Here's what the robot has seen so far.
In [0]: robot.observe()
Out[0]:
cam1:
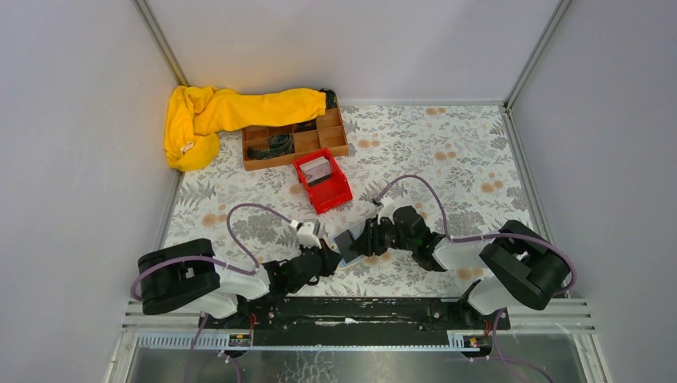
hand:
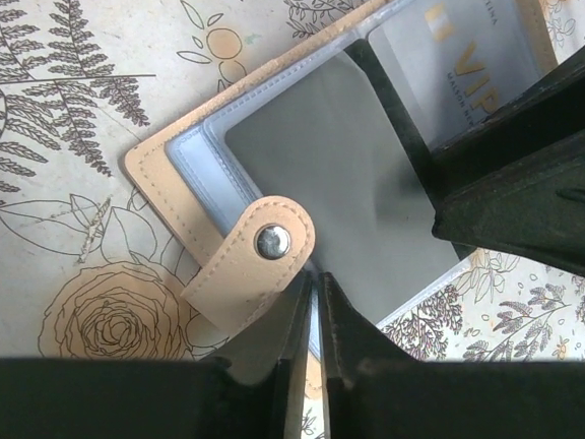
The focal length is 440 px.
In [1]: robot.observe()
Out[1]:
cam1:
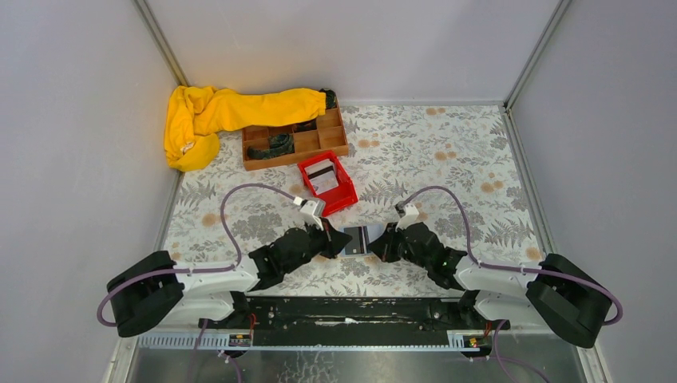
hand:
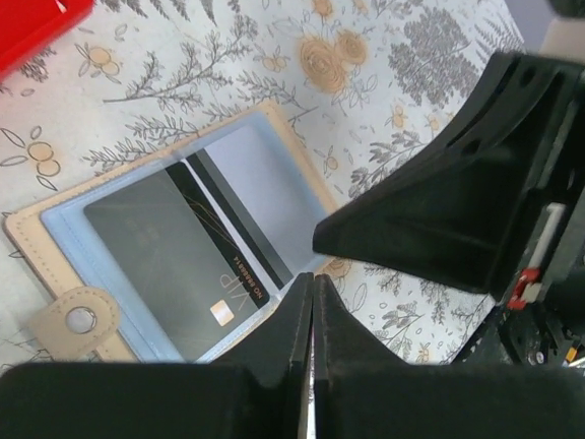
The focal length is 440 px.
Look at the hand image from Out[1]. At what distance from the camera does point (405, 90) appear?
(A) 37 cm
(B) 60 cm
A
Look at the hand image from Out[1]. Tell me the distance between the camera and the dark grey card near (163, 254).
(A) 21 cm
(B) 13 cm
A
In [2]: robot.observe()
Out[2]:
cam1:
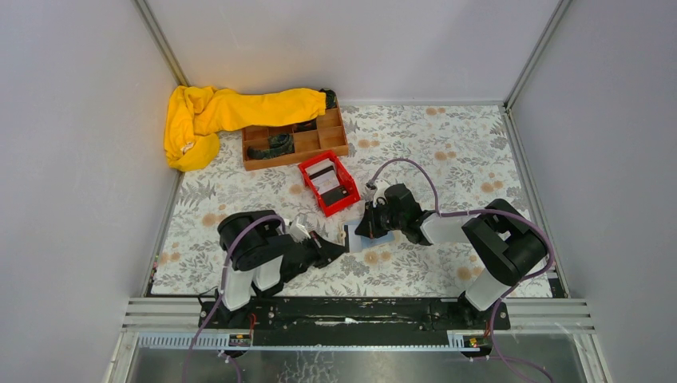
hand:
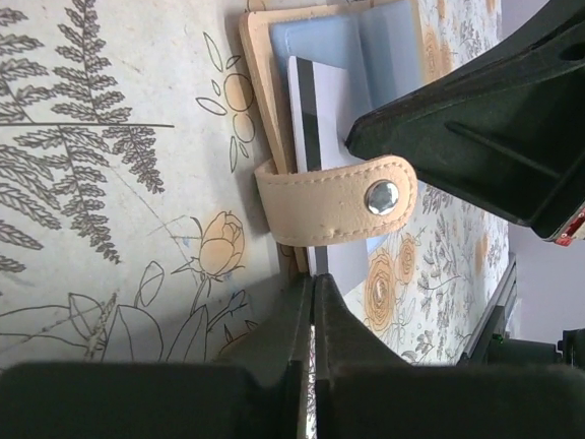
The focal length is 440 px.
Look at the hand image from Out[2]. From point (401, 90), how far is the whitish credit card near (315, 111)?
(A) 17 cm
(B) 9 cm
B
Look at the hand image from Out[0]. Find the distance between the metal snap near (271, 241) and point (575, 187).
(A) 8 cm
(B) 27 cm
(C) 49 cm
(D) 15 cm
A
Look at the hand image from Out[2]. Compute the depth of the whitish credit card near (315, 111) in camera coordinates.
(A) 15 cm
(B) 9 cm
A
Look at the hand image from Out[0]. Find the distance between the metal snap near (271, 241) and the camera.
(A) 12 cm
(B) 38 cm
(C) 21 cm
A
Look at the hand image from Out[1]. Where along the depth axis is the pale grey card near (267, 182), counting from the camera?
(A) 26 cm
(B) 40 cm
A
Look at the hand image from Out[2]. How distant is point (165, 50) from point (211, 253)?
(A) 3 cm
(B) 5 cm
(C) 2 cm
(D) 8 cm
B
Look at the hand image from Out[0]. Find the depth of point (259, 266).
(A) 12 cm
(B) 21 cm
A
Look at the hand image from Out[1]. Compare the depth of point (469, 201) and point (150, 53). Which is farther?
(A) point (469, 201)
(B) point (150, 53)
B
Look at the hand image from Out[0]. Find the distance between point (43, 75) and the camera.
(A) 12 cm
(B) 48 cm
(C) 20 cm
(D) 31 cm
A
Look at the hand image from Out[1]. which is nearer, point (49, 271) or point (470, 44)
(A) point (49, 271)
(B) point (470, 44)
A
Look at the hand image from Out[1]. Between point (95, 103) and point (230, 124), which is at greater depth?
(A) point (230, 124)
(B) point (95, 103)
A
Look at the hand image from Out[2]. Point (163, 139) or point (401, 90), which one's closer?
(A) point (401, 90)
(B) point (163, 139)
B
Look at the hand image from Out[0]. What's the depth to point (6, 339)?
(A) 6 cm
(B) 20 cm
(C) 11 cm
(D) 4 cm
C
